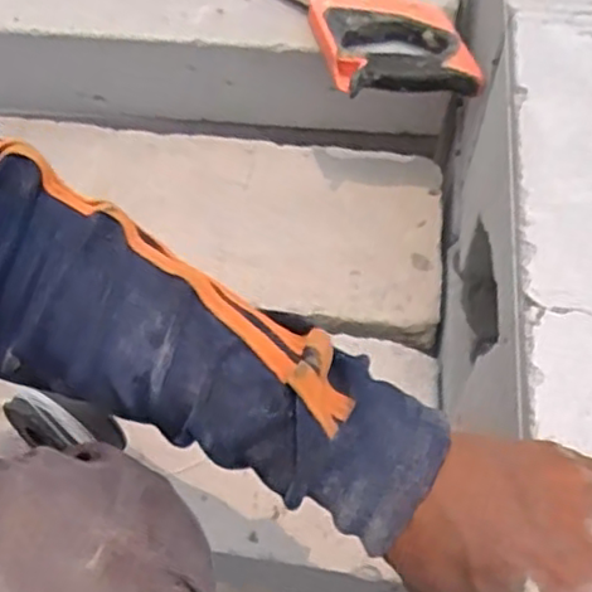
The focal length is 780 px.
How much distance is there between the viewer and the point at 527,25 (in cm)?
58.7

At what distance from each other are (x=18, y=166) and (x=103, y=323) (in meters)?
0.079

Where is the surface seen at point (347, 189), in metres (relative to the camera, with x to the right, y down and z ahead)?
(0.049, -0.103, 0.763)

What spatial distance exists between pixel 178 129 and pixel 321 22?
187mm

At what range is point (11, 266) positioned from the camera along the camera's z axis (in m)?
0.327

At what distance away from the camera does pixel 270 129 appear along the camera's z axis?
0.807 m

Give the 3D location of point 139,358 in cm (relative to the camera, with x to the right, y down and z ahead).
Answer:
(-6.7, 2.7, 33.1)

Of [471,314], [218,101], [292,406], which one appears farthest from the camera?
[218,101]

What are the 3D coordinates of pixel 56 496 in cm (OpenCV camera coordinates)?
(-8.7, 7.3, 27.7)

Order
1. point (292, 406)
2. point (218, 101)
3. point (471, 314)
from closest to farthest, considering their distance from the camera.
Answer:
point (292, 406) → point (471, 314) → point (218, 101)

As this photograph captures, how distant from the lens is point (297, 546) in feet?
1.870

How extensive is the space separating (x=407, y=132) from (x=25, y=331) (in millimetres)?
561

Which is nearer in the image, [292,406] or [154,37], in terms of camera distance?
[292,406]

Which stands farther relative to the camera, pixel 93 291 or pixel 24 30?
pixel 24 30

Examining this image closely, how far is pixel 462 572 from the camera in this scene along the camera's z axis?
1.045 feet

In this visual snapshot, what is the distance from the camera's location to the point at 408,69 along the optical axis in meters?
0.670

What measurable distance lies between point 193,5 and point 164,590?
2.013 feet

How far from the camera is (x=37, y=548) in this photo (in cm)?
25.7

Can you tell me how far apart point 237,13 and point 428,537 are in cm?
58.0

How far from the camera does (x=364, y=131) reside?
797 mm

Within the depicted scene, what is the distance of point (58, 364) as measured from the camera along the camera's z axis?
336 millimetres

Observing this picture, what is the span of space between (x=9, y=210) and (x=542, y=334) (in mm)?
275
